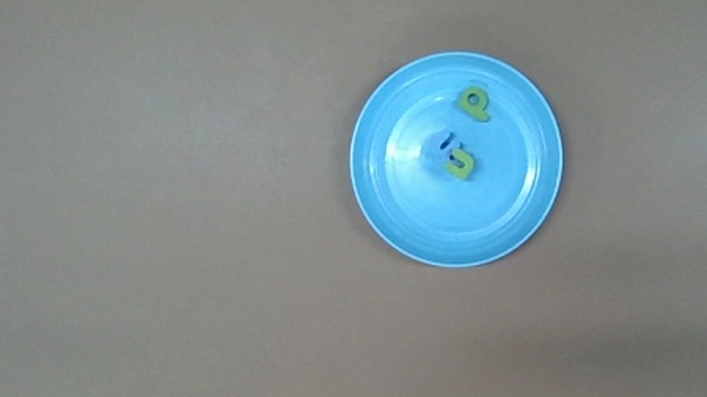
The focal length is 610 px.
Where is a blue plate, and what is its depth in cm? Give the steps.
Pixel: (457, 137)
Endpoints: (456, 52), (456, 265)
Apparent size = 265 - 52 = 213 px
True size ≈ 20.0 cm
Depth = focal length * true size / apparent size = 610 * 20.0 / 213 = 57.3 cm
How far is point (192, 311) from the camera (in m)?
0.634
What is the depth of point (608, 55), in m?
0.578
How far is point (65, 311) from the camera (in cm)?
63.9
